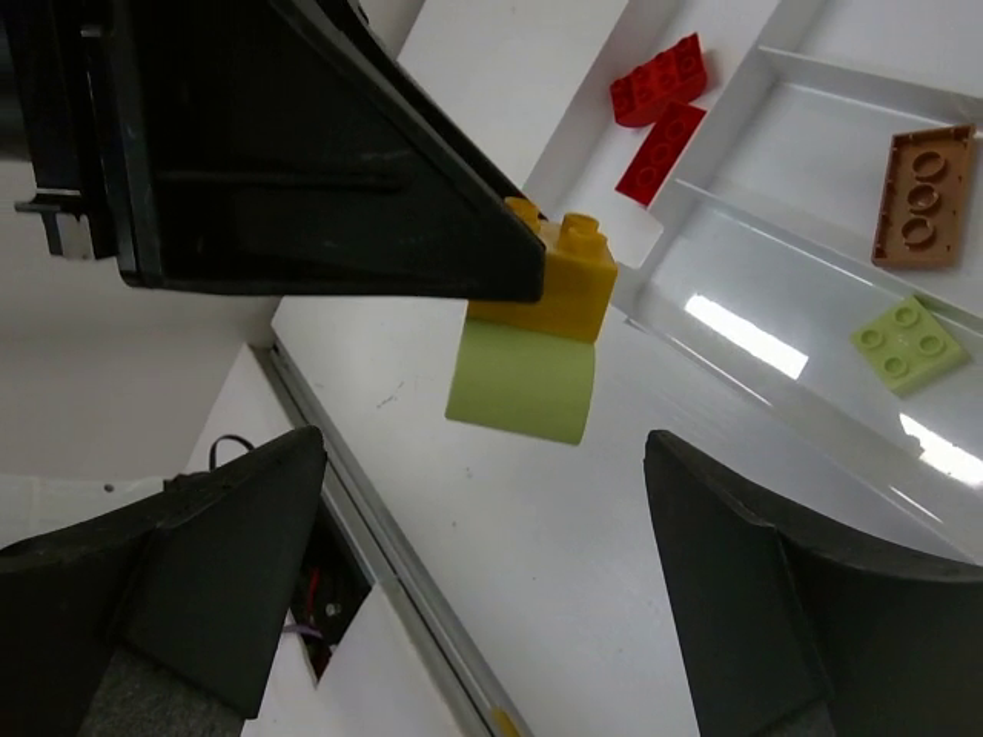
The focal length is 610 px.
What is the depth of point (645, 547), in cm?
34.8
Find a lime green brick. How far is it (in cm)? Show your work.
Pixel: (906, 346)
Endpoints: (886, 311), (931, 381)
Apparent span = sqrt((931 - 886)^2 + (381 - 311)^2) = 83 px
True span ≈ 3.5 cm
Distance from the camera = focal length * true span / apparent span = 610 * 3.5 / 83 = 25.7 cm
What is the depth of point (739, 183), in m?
0.349
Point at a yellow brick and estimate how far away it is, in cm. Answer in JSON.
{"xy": [581, 269], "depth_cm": 13.6}
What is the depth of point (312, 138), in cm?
12.3
